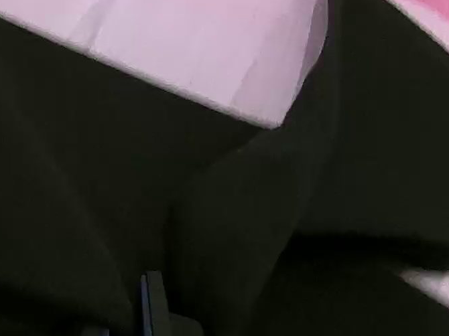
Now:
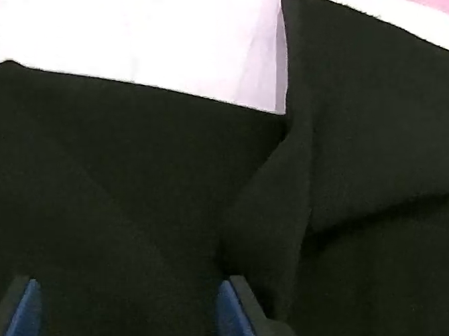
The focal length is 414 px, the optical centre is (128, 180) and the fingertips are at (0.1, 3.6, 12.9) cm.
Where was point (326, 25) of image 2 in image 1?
[368, 26]
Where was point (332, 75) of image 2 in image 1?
[357, 86]
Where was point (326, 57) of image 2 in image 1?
[358, 63]
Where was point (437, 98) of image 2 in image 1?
out of view
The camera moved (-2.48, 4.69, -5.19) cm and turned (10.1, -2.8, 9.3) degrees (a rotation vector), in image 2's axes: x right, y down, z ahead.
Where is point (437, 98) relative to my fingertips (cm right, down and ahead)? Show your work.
Match in image 1: out of view, so can't triangulate
Depth by eye: about 22.0 cm
Right of the camera: about 21.1 cm
Down from the camera: about -5.6 cm
Offset = (right, down, depth) - fingertips = (21.1, -5.6, 22.0) - (0.1, 3.6, 12.9) = (21.0, -9.2, 9.1) cm
Between the fingers? no
